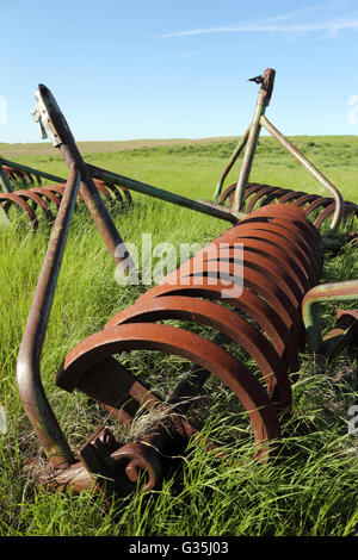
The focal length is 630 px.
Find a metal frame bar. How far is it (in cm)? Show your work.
Pixel: (53, 271)
Edges: (49, 92), (49, 460)
Span in the image = 460 − 92 = 368 px
Actual span ≈ 95.7 cm
Depth = focal length × actual span ÷ span in the image = 630 × 95.7 ÷ 368 = 163.8 cm
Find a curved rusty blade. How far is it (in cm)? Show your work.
Pixel: (187, 352)
Edges: (92, 335), (276, 414)
Span in the image = √((276 − 92)² + (414 − 335)²) = 200 px
Actual span ≈ 44.6 cm
Depth = focal length × actual span ÷ span in the image = 630 × 44.6 ÷ 200 = 140.5 cm
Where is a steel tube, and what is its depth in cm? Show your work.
Pixel: (38, 336)
Edges: (53, 465), (72, 165)
Span in the image = √((72 − 53)² + (465 − 165)²) = 301 px
Actual span ≈ 71.3 cm
Depth = focal length × actual span ÷ span in the image = 630 × 71.3 ÷ 301 = 149.2 cm
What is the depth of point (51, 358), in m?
1.93
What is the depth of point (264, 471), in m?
1.47
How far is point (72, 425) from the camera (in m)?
1.75
